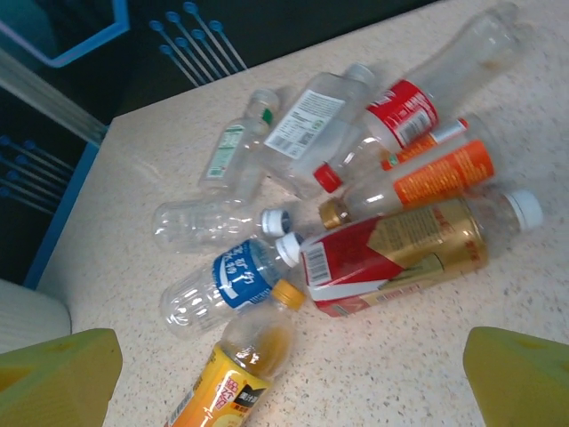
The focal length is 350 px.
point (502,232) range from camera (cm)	25.2
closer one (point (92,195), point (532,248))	point (532,248)
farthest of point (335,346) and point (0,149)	point (0,149)
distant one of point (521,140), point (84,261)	point (84,261)
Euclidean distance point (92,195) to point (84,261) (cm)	15.0
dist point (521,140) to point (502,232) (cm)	11.8
